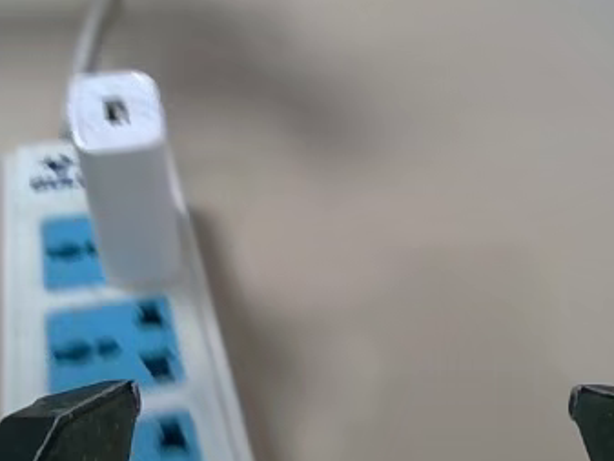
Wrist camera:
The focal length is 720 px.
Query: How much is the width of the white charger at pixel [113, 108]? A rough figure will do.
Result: 2 centimeters
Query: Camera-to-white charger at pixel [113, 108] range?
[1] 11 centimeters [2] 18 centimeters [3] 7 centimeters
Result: [2]
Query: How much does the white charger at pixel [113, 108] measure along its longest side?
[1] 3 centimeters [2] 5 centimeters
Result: [2]
